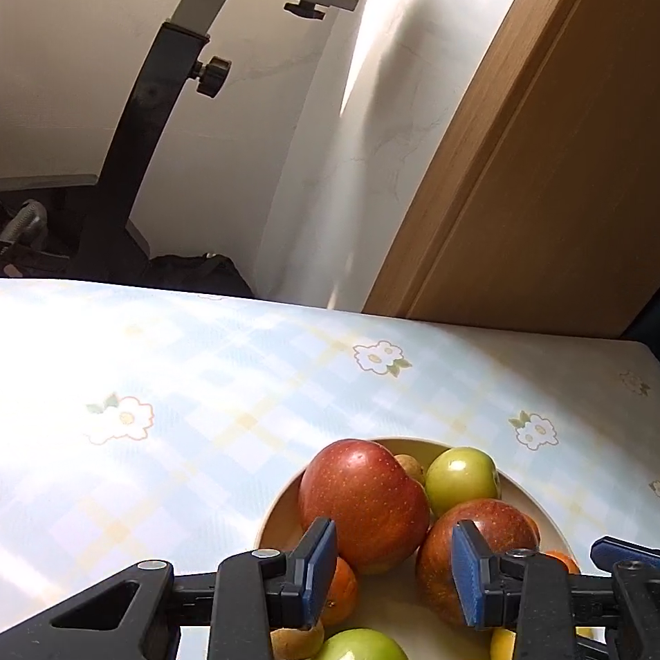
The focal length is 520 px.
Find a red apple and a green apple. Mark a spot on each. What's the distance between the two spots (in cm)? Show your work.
Red apple: pixel (353, 481), depth ~ 23.9 cm
Green apple: pixel (361, 653), depth ~ 19.6 cm
Offset in the image plane ~ 6.7 cm
Depth offset = 23.9 - 19.6 = 4.3 cm
Total distance = sqrt(offset in the image plane**2 + depth offset**2) = sqrt(6.7**2 + 4.3**2) = 8.0 cm
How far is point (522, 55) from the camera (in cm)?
30.4
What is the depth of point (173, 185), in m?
0.85
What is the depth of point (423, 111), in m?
0.45
